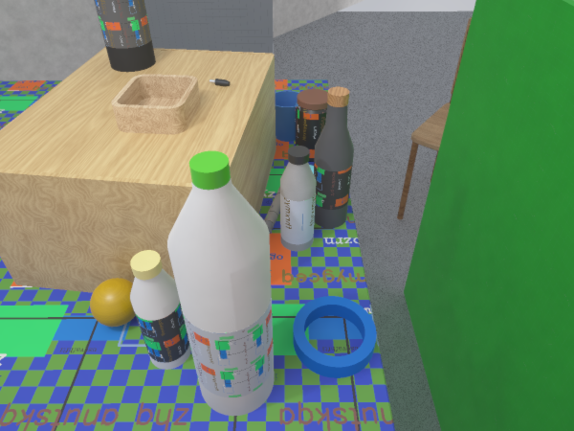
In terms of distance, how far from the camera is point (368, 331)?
558mm

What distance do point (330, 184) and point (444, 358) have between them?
0.921 meters

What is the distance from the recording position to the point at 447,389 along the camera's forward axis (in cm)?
133.5

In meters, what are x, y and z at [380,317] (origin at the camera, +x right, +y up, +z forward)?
(0.357, -0.389, 1.711)

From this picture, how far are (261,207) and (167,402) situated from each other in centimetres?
36.2

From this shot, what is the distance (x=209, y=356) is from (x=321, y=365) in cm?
15.4

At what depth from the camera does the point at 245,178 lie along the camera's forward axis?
617 mm

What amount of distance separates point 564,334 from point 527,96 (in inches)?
17.63

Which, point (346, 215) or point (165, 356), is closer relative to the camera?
point (165, 356)

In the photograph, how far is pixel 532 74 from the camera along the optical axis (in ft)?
2.760

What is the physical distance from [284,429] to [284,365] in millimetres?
76

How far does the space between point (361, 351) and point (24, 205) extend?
445 mm

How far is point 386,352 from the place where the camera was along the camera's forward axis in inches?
62.85

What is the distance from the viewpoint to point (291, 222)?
661 mm

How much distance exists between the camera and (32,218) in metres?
0.550

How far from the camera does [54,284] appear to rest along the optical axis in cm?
63.4

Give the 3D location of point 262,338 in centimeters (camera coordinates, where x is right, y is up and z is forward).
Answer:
(-2.4, -12.0, 43.9)

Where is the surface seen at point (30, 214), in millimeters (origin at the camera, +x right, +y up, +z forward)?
(-318, 2, 545)

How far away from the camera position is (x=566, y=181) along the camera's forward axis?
0.749 m
